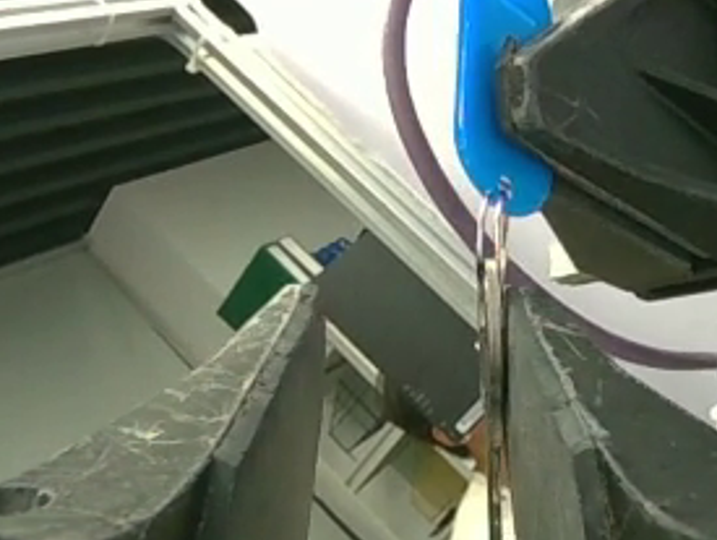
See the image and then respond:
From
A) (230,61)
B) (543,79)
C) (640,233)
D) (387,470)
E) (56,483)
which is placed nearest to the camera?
(56,483)

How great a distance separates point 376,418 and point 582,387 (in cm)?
300.9

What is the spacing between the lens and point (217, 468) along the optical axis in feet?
0.269

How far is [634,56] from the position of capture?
0.595ft

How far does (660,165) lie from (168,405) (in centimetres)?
11.4

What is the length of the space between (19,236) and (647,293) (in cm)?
400.2

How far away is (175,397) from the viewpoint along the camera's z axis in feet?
0.332

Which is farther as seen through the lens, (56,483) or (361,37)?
(361,37)

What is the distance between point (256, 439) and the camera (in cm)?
9.0

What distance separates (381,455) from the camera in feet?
9.974

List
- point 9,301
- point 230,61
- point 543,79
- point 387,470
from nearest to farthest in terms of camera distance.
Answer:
point 543,79 < point 230,61 < point 387,470 < point 9,301

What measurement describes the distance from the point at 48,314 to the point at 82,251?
15.68 inches

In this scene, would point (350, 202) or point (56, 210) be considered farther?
point (56, 210)

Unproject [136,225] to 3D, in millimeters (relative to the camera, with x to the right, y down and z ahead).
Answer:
(-819, -171, 3890)

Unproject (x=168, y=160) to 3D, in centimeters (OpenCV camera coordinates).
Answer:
(-79.2, -46.5, 435.3)

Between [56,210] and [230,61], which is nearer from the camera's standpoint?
[230,61]

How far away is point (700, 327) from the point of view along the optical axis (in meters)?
0.703

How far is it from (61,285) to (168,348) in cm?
48.7

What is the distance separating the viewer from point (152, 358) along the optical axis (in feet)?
12.546

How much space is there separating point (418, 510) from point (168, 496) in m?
3.103

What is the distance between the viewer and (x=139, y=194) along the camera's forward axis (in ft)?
12.967

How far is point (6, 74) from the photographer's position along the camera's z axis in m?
3.362

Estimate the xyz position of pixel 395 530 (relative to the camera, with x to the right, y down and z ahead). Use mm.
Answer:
(113, 766, 3121)
